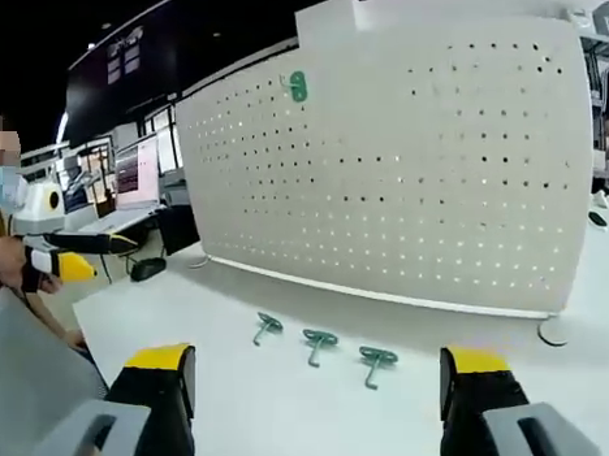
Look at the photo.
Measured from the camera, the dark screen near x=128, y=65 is 61.4 cm away.
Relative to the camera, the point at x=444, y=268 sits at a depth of 32.0 cm.
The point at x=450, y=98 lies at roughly 24.7 cm from the camera.
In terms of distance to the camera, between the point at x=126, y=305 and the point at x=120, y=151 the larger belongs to the point at x=120, y=151.
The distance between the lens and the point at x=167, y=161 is 504.4 cm.
